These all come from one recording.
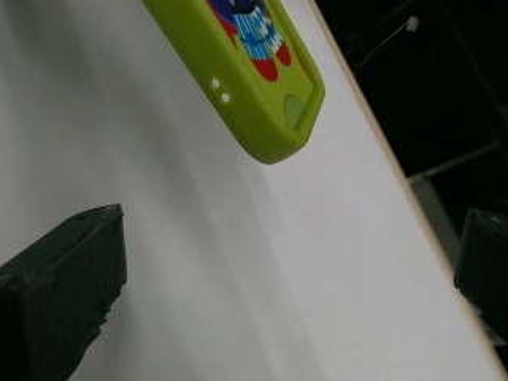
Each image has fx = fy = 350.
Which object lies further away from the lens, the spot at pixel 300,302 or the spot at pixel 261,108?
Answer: the spot at pixel 300,302
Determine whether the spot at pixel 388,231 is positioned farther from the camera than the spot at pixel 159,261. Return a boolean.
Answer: true
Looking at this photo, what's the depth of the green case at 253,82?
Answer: 9.0 centimeters
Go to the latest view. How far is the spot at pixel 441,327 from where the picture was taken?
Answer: 30.1 centimeters
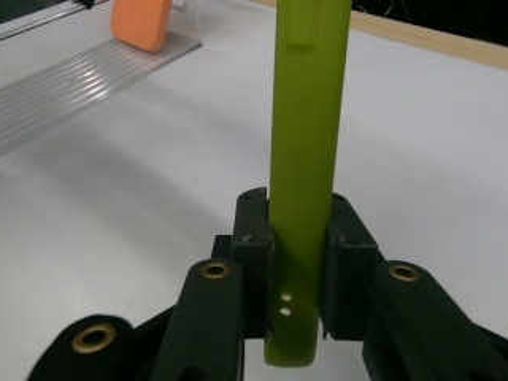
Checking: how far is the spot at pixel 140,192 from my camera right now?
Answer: 22.4 centimeters
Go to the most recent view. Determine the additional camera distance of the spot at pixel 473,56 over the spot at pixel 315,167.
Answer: 28.3 centimeters
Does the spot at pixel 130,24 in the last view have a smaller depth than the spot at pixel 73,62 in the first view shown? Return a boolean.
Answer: false
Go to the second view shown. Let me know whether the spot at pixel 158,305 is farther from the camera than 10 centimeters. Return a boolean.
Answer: true
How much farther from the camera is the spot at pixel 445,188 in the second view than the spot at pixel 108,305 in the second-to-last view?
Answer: 13.2 centimeters
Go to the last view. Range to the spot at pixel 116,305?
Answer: 17.4 centimeters
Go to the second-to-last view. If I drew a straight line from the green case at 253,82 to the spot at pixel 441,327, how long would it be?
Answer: 30.7 centimeters
